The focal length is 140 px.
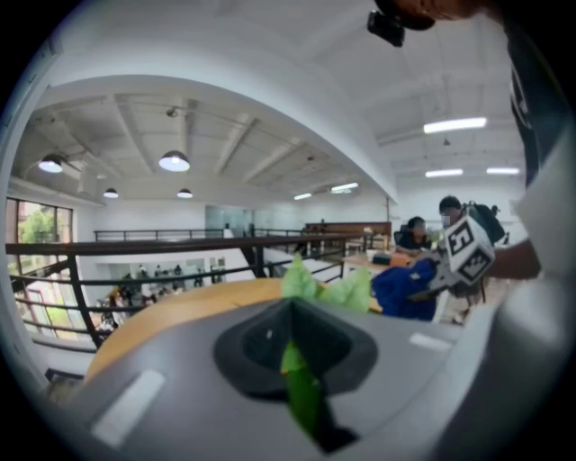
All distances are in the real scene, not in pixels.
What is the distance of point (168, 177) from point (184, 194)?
174.2 cm

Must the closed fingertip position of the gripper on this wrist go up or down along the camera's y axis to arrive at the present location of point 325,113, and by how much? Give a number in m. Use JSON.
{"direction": "up", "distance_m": 1.638}

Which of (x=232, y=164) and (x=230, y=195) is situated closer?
(x=232, y=164)

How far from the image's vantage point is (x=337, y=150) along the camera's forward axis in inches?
64.72

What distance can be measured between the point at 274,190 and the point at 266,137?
406.9cm

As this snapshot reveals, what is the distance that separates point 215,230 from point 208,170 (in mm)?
2726

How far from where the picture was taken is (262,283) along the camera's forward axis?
0.747 m

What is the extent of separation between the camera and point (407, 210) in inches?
169.44

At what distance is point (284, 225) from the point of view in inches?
308.67

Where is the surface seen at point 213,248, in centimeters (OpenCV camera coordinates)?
(-48.8, 11.0, 81.0)

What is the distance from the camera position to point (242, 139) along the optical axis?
338.4cm

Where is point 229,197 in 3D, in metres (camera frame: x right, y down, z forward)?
(-2.864, -1.625, 6.160)

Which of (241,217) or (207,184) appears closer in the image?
(207,184)

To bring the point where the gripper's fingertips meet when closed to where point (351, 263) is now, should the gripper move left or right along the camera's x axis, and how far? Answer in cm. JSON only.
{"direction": "right", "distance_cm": 61.1}

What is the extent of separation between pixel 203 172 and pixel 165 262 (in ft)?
14.314

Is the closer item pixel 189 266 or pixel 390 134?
pixel 390 134

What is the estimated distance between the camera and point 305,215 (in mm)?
8362

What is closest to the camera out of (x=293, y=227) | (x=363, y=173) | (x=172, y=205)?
(x=363, y=173)

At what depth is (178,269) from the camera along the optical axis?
5.223 metres

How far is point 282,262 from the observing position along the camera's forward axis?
47.28 inches

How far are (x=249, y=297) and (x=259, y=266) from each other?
43.4 centimetres

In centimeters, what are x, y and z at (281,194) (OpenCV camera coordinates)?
(-45.9, -214.7, 765.8)

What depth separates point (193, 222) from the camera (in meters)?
5.158

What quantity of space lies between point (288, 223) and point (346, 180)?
3.927 metres

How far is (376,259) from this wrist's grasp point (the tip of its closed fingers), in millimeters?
1293

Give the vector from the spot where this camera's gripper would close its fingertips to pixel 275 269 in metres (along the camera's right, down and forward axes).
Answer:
(-0.575, 1.584, 5.508)

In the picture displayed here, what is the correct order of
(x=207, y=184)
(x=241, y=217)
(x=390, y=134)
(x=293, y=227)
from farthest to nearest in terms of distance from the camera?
(x=293, y=227), (x=241, y=217), (x=207, y=184), (x=390, y=134)
